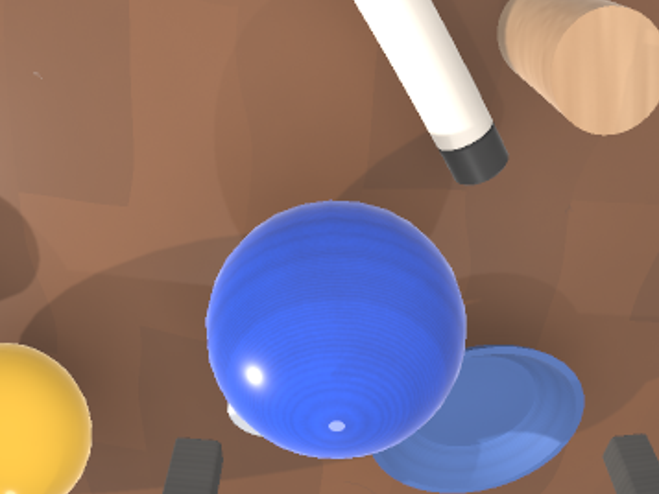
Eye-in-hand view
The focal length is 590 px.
Operator: The ball @ [336, 329]: more than 70 mm from the lens or not? (Y/N)
Robot: Y
Operator: Depth to the bowl @ [491, 423], please.
Robot: The camera is 214 mm from the bowl @ [491, 423].
Operator: How far apart, point to point, are the ball @ [336, 329] and the cylinder @ [584, 56]?
Robot: approx 75 mm
Operator: Let me check the distance from the point at [240, 251] to the bowl @ [491, 423].
Robot: The distance is about 131 mm.
Operator: Camera-to-cylinder @ [584, 56] range?
Robot: I'd say 106 mm.
Operator: If you measured from the camera, would the point at [23, 367] or the point at [451, 32] be closer?
Robot: The nearer one is the point at [451, 32].
Operator: Okay, how far behind the point at [394, 378] does the point at [499, 456] sit?
Robot: The gap is 97 mm.
Operator: Quick check: how far is the point at [499, 456] from the point at [451, 32]?
Robot: Roughly 161 mm.
